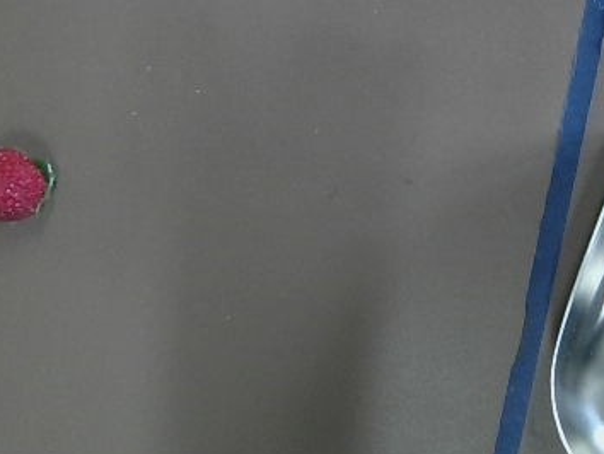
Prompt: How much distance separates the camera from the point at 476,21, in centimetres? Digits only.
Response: 31.2

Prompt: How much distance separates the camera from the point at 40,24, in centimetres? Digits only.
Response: 34.6

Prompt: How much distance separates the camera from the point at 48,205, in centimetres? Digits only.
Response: 35.5

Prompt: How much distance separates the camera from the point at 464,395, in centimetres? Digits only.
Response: 33.2

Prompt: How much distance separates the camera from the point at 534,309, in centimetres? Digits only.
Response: 32.2

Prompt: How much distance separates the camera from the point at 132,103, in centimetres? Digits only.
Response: 34.2

